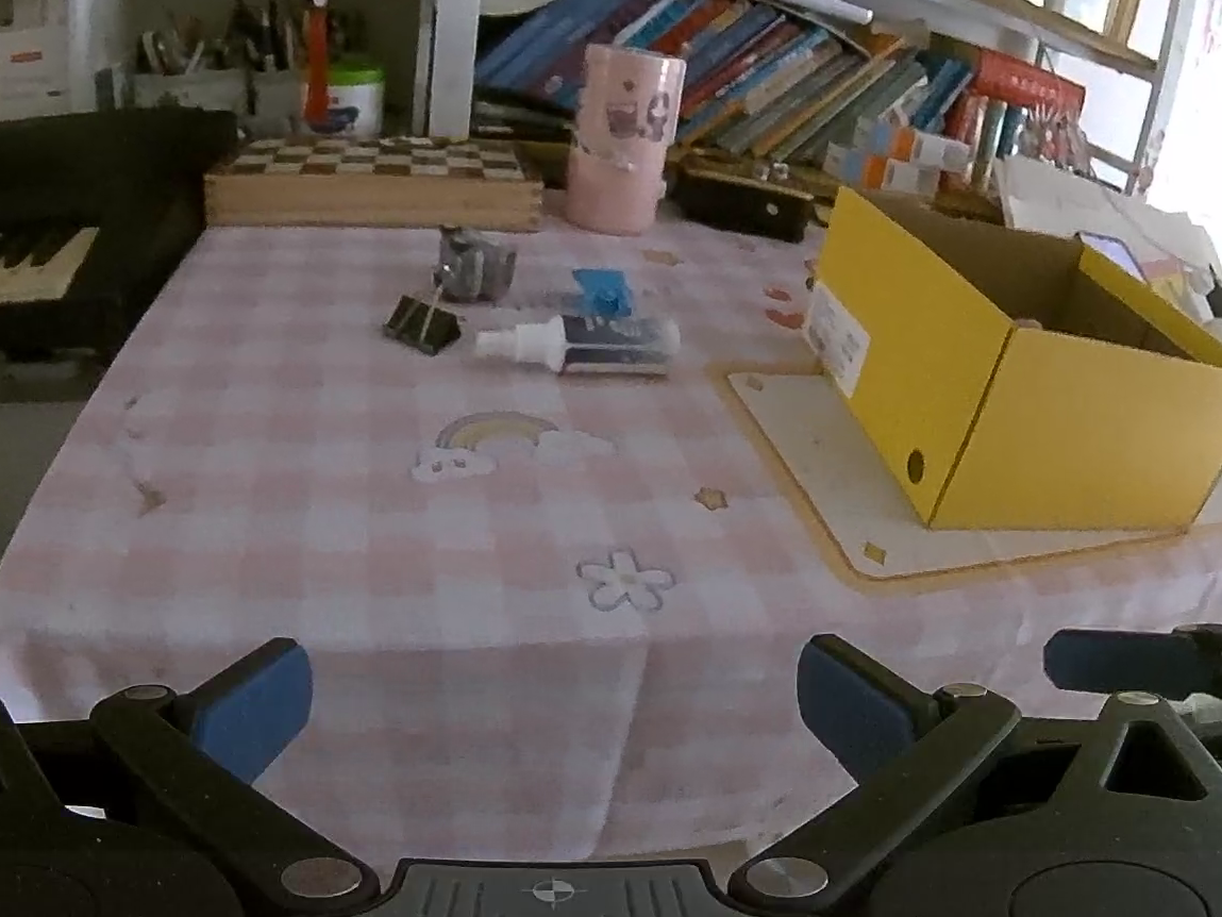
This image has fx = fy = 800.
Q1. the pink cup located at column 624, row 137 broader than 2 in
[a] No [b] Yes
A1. [b] Yes

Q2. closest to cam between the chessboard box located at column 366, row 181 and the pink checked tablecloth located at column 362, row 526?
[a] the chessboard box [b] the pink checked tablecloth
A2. [b] the pink checked tablecloth

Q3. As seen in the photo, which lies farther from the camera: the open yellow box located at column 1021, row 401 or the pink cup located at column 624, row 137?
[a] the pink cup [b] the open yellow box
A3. [a] the pink cup

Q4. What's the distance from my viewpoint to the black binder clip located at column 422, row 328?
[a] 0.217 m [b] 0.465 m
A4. [b] 0.465 m

